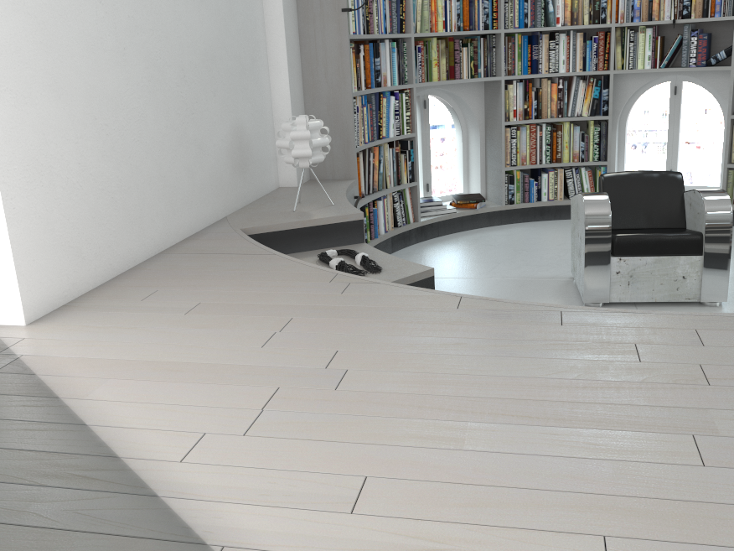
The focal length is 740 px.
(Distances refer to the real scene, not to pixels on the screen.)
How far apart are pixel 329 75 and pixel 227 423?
11.8ft

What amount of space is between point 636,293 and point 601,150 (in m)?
2.44

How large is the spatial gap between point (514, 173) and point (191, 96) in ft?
11.5

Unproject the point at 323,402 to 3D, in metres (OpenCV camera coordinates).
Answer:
(-0.11, 0.33, 1.91)

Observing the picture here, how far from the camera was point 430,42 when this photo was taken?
5.89 m

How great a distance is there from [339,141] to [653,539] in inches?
162

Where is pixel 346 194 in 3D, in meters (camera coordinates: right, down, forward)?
(-0.13, -0.52, 4.77)

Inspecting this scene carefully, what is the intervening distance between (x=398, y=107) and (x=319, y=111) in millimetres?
838

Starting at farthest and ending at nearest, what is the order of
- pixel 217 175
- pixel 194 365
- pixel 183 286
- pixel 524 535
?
pixel 217 175 > pixel 183 286 > pixel 194 365 > pixel 524 535

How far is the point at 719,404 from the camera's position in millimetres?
1781

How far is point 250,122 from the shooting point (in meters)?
4.52

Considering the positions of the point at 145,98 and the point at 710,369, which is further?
the point at 145,98

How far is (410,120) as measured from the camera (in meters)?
5.85

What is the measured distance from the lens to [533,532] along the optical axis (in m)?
1.37

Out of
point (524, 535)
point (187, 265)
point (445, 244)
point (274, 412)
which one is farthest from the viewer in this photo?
point (445, 244)

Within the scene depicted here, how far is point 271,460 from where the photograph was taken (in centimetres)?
166

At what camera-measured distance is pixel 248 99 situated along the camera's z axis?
449 centimetres

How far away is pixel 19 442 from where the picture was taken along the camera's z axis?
181 centimetres

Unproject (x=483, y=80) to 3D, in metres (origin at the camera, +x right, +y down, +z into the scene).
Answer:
(0.98, -1.63, 6.15)

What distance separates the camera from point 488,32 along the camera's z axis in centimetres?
606

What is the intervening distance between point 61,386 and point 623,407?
1512 millimetres

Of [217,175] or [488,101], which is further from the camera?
[488,101]

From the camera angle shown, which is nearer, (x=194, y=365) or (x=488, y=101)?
(x=194, y=365)
